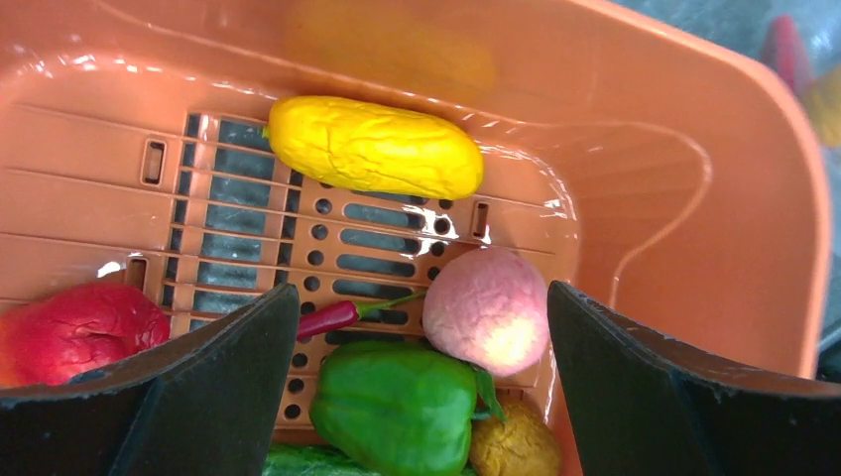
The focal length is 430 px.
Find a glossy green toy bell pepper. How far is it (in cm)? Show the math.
Position in the image: (393, 409)
Edge pixels: (319, 377), (470, 437)
Size in pixels = √((470 − 319)² + (437 − 377)²) = 162 px
Actual size ≈ 8.4 cm
Depth = focal length × actual size / size in pixels = 430 × 8.4 / 162 = 22.3 cm
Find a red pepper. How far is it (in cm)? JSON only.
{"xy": [340, 314], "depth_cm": 25.0}
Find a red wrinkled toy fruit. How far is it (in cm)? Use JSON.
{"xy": [68, 334], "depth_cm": 17.3}
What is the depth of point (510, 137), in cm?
27.1
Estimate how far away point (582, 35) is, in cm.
15.3
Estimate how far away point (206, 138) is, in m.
0.235
